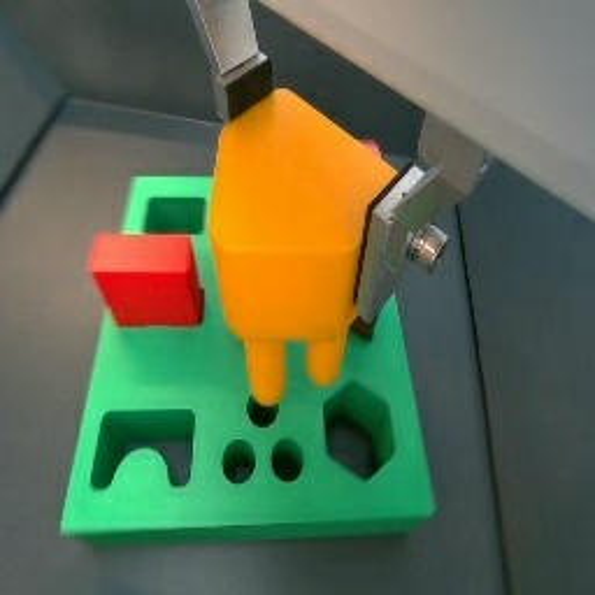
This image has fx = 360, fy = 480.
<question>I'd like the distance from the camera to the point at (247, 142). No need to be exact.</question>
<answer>13 centimeters</answer>
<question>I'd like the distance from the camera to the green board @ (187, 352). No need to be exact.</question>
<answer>26 centimeters</answer>
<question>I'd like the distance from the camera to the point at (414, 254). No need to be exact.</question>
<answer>11 centimeters</answer>
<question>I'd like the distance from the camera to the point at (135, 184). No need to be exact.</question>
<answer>33 centimeters</answer>
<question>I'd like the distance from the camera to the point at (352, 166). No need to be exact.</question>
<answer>13 centimeters</answer>
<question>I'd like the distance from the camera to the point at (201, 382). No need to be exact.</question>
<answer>26 centimeters</answer>
